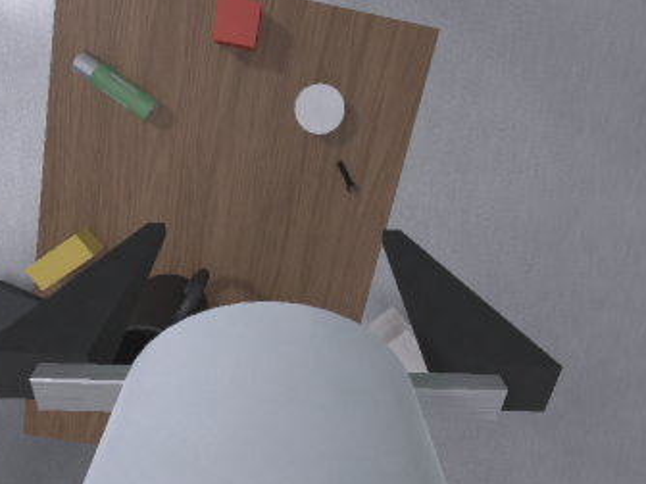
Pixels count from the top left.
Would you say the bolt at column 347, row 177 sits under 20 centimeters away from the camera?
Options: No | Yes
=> No
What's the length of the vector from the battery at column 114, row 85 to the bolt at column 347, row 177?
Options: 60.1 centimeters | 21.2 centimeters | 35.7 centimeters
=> 21.2 centimeters
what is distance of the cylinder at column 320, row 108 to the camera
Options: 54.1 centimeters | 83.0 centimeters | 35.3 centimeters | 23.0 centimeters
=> 35.3 centimeters
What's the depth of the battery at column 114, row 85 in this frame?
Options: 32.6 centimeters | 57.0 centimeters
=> 32.6 centimeters
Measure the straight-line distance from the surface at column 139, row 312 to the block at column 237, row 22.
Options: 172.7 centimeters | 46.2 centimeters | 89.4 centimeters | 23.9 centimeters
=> 23.9 centimeters
